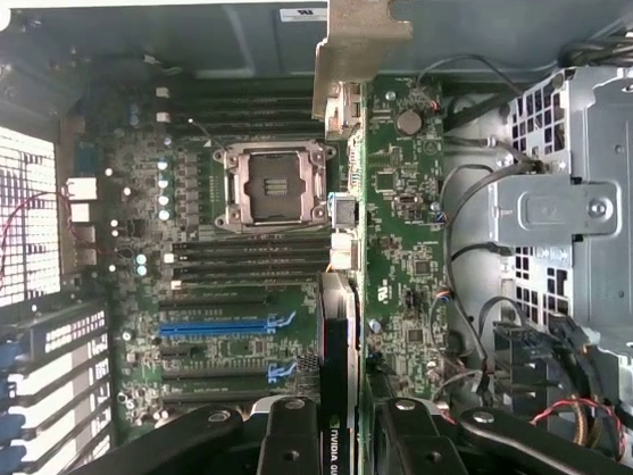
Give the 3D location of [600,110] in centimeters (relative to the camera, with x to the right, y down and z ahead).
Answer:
(19.3, -8.6, 29.8)

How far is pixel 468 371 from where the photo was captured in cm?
37.1

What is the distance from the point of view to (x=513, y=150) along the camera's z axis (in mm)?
375

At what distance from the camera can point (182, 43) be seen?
0.305 metres

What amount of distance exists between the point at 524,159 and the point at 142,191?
1.034ft

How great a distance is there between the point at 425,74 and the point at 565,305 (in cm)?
21.0

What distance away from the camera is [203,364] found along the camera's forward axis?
0.380 m

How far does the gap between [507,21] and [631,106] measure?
4.34 inches

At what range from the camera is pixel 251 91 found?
37.3cm

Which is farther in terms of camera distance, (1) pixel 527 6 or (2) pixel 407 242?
(2) pixel 407 242

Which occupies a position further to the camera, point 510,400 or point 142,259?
point 142,259

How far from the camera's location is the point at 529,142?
358 mm

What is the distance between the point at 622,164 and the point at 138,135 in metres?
0.367

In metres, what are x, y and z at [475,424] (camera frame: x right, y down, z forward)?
(0.035, 0.041, 0.096)

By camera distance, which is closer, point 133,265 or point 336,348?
point 336,348

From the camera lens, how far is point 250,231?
375 millimetres

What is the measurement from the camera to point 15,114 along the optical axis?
282 mm

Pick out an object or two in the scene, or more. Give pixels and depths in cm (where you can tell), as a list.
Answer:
- motherboard [222,296]: 37.7 cm
- bent silvery bracket [360,39]
- gpu [399,240]: 37.9 cm
